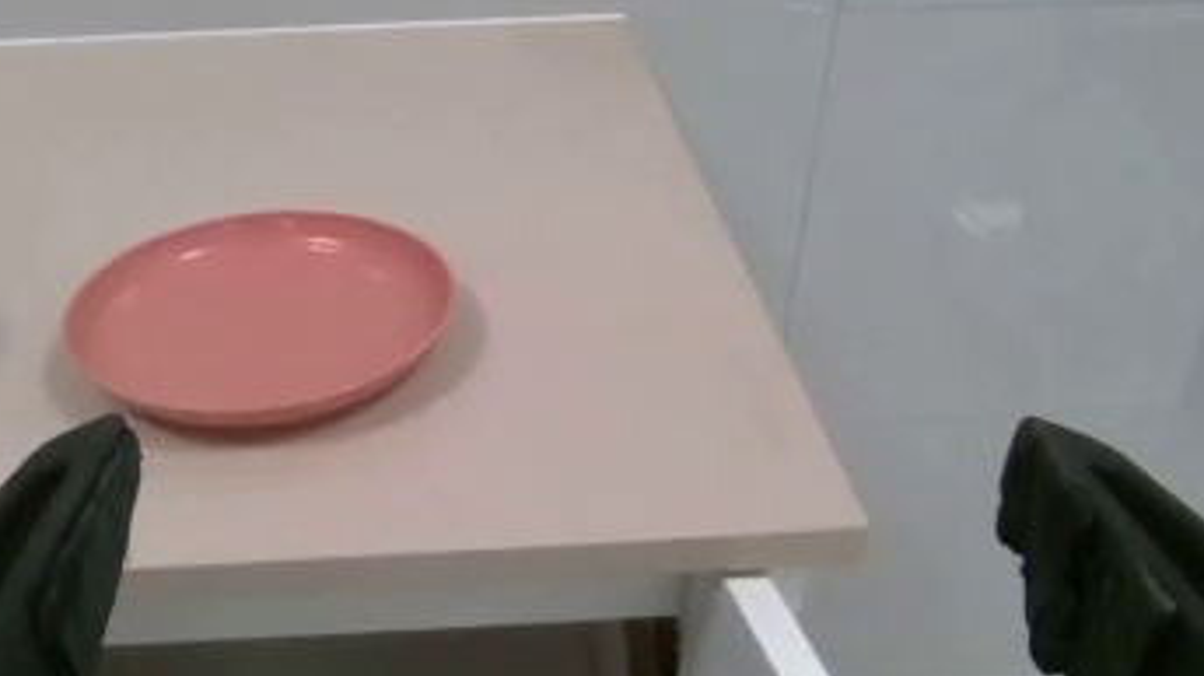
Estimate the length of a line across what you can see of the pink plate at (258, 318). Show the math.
Real size ≈ 16.5 cm
Edges: (68, 318), (446, 318)
Apparent size = 446 - 68 = 378 px
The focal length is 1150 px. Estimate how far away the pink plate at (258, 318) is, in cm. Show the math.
Depth = focal length · real size / apparent size = 1150 · 16.5 / 378 = 50.2 cm
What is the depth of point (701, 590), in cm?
43.2
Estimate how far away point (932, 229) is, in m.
1.00
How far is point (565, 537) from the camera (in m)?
0.40
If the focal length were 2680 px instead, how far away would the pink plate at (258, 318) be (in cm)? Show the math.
Depth = focal length · real size / apparent size = 2680 · 16.5 / 378 = 117.0 cm
